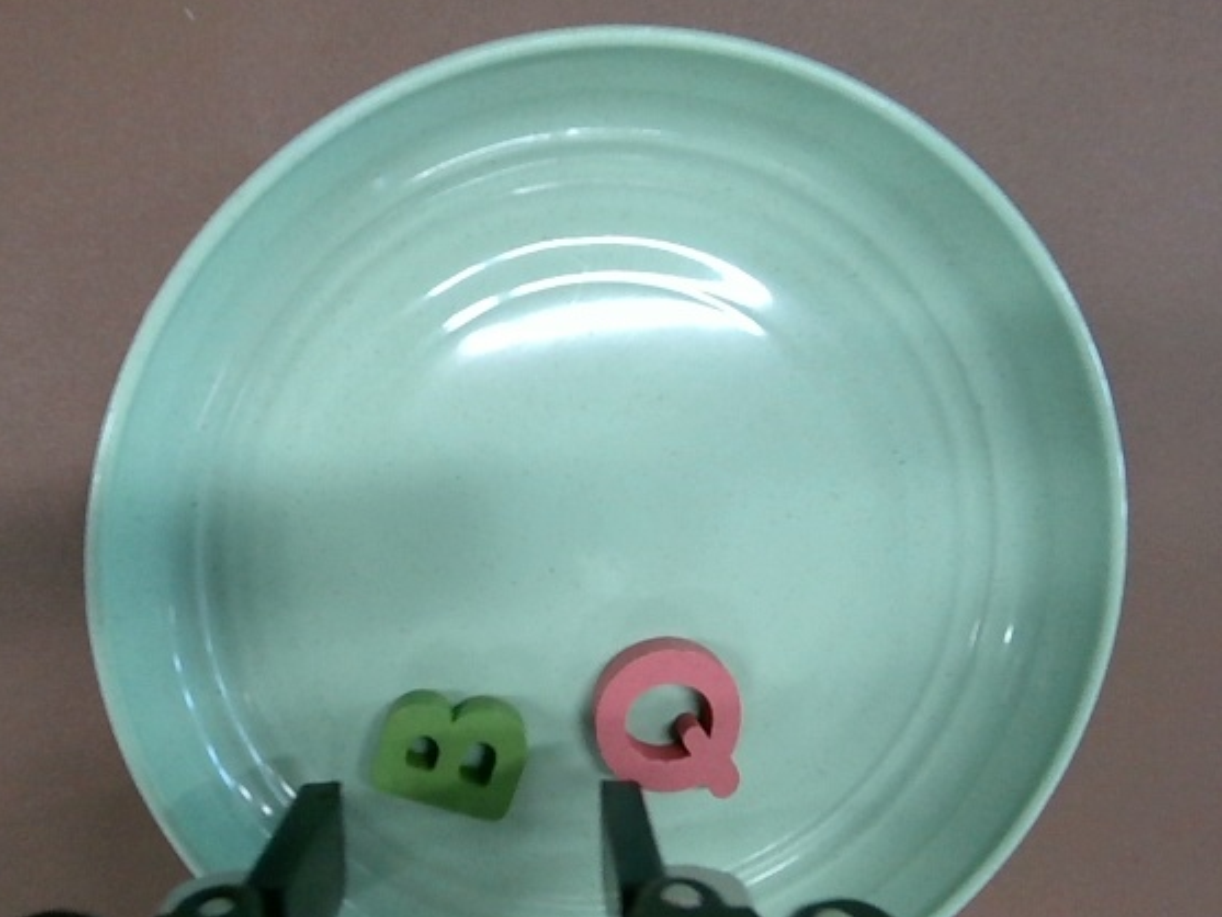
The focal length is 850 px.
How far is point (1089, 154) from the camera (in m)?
0.180
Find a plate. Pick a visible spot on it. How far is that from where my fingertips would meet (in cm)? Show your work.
Where the fingertips would meet: pixel (469, 823), depth ≈ 16.4 cm
Plate: pixel (604, 341), depth ≈ 17.2 cm
Forward = object depth − fingertip depth = 17.2 − 16.4 = 0.8 cm
Right of the fingertips ≈ 2.7 cm
Down from the fingertips ≈ -9.5 cm
Straight-line distance = √(forward² + right² + down²) = √(0.8² + 2.7² + (-9.5)²) = 9.9 cm
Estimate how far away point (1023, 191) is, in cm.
18.0
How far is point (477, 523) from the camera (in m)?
0.176
